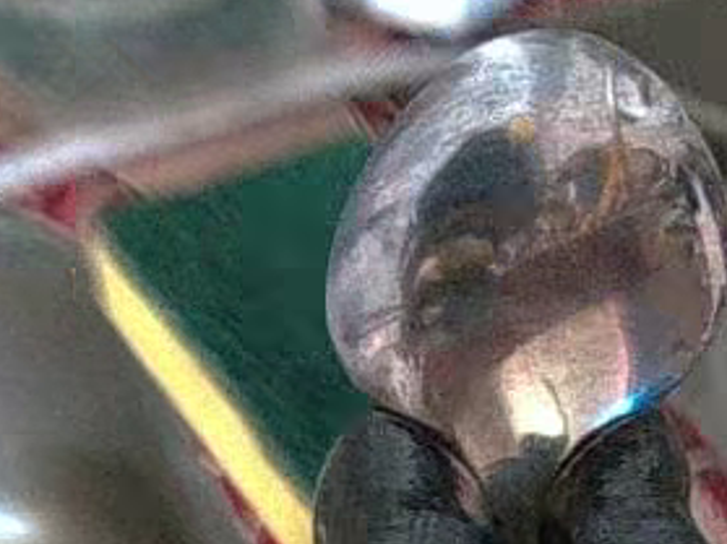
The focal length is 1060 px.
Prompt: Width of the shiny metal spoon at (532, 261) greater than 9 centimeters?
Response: no

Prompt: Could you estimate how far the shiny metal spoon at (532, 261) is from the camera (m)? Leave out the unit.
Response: 0.103

